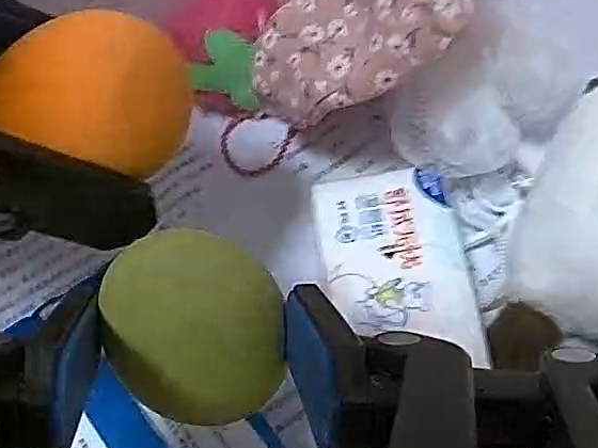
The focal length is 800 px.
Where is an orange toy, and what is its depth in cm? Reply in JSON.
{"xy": [96, 84], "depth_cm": 15.6}
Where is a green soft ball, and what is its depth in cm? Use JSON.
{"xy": [191, 315], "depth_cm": 14.6}
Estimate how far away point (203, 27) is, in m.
0.27
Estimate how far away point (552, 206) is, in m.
0.20
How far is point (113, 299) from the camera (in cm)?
14.5
